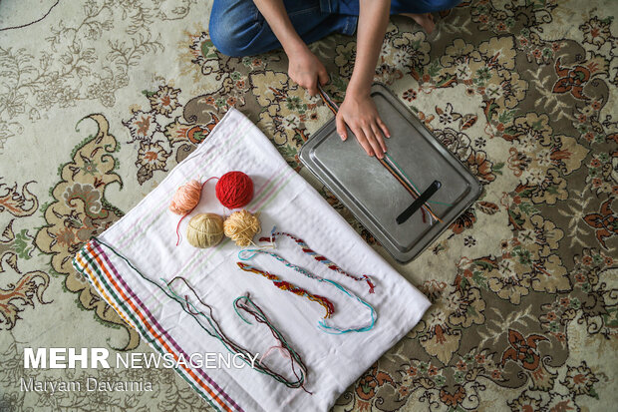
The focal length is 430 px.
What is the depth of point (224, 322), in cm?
101.7
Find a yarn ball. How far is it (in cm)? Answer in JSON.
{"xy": [204, 230], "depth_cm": 99.2}
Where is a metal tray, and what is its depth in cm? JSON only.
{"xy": [384, 188], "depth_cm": 104.6}
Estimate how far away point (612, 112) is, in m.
1.091
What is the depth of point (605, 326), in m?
1.029
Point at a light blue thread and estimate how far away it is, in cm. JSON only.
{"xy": [319, 279], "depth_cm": 102.6}
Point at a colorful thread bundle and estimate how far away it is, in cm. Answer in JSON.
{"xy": [218, 329], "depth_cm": 101.4}
